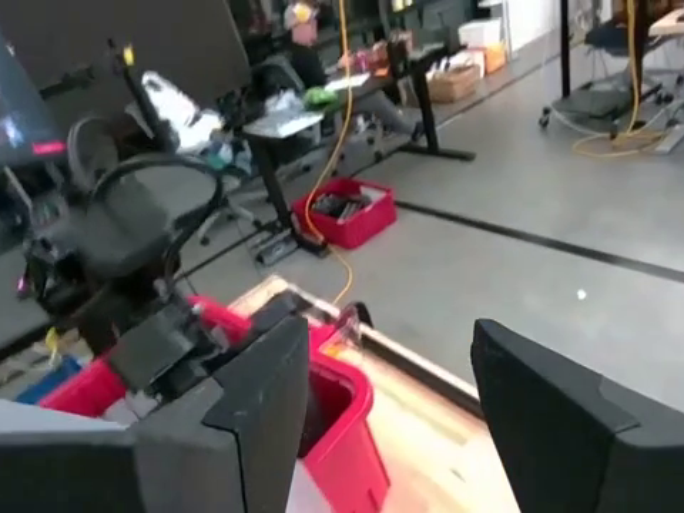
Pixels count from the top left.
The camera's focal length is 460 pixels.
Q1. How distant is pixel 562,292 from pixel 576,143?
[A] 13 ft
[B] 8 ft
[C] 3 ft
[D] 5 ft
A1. D

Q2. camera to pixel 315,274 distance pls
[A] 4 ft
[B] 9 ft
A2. B

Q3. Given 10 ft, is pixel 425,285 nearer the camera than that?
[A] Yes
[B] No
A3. A

